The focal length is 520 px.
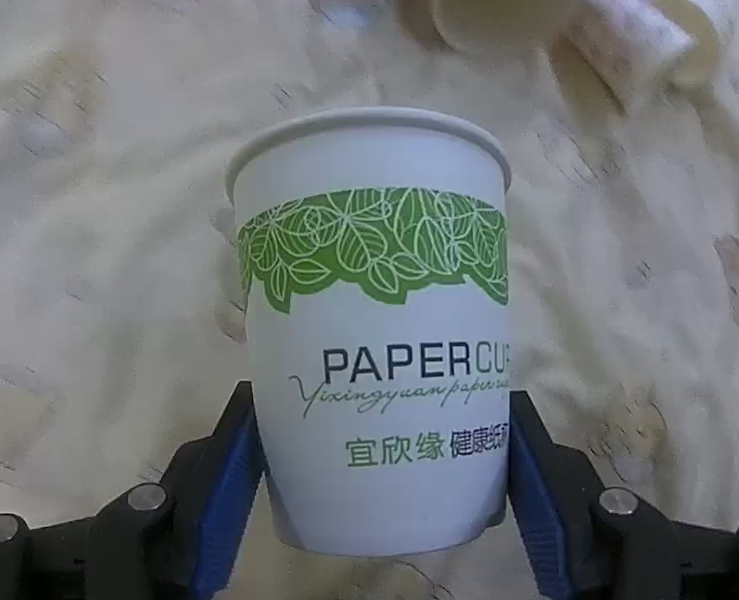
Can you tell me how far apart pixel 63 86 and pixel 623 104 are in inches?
12.09

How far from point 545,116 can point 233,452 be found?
249 mm

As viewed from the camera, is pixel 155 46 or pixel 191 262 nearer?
pixel 191 262

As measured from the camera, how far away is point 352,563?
0.164 m

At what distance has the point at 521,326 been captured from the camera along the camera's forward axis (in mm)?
222

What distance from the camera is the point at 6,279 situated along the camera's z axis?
0.566ft

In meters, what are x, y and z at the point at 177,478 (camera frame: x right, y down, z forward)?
(-0.034, 0.032, 0.085)

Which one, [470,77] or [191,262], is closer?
[191,262]

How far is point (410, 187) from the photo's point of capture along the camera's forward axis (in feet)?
0.303

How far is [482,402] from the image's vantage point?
0.096 metres

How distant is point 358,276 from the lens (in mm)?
91

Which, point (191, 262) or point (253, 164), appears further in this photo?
point (191, 262)

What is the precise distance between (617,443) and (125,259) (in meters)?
0.227

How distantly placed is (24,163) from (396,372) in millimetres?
197

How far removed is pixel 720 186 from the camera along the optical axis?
285 millimetres

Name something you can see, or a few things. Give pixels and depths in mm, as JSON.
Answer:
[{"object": "white paper cup", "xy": [379, 335], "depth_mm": 91}]

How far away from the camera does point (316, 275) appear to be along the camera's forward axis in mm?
93

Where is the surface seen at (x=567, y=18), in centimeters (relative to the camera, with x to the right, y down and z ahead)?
(11.1, -15.7, 24.6)
